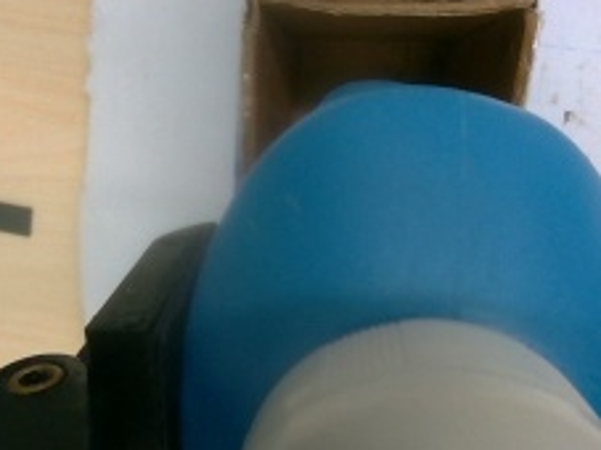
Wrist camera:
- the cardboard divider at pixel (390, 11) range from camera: 8 inches.
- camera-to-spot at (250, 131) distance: 8 inches.
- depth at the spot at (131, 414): 3 inches.
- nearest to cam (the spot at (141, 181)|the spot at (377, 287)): The spot at (377, 287).
